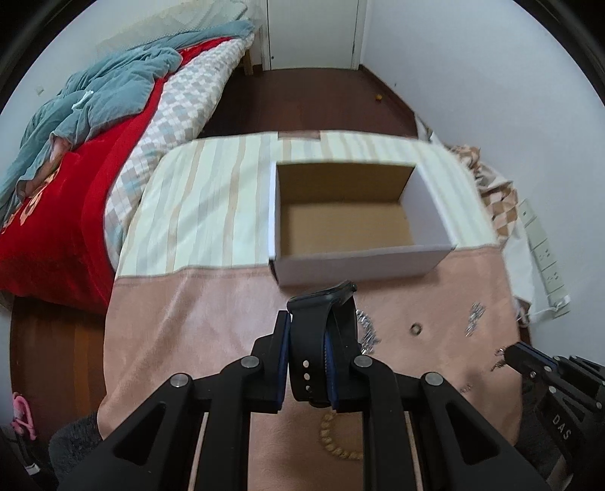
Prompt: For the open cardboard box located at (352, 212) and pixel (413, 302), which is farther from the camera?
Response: The open cardboard box located at (352, 212)

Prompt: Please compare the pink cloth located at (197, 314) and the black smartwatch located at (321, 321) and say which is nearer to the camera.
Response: The black smartwatch

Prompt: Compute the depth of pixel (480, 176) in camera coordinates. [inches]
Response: 23.5 inches

